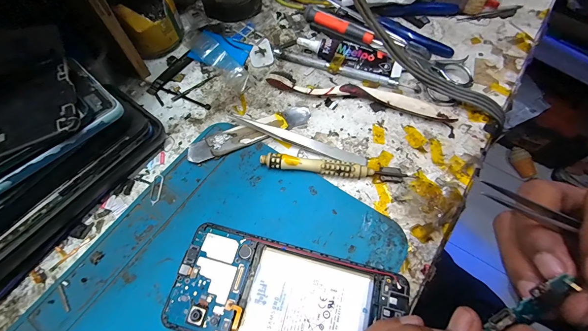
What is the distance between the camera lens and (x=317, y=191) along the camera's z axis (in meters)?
0.24

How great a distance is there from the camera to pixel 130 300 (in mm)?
203

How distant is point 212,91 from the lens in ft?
0.95

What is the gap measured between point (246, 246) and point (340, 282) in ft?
0.23

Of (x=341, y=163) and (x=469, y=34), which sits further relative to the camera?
(x=469, y=34)

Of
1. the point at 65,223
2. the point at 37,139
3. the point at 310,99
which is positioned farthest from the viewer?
the point at 310,99

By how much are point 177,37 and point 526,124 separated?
126.5 centimetres

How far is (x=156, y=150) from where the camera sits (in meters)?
0.26

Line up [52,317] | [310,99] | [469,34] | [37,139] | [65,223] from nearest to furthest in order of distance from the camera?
[37,139], [52,317], [65,223], [310,99], [469,34]

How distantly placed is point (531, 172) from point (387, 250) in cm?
128.0

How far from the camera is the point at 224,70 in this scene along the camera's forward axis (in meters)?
0.30

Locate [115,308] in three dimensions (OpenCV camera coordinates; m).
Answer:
(-0.124, 0.100, 0.201)

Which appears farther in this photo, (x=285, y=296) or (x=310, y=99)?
(x=310, y=99)

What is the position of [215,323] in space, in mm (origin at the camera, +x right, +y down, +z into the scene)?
(-52, 105, 191)

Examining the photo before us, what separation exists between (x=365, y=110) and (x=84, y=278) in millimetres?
268

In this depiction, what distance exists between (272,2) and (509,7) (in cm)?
28.1

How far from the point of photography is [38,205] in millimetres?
188

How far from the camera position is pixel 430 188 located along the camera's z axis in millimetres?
237

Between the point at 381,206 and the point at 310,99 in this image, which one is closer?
the point at 381,206

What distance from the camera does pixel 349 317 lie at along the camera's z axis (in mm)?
189

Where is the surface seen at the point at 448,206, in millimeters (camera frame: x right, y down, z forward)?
(123, 32, 229)

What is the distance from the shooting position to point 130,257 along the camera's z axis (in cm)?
21.6

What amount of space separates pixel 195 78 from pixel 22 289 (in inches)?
8.75
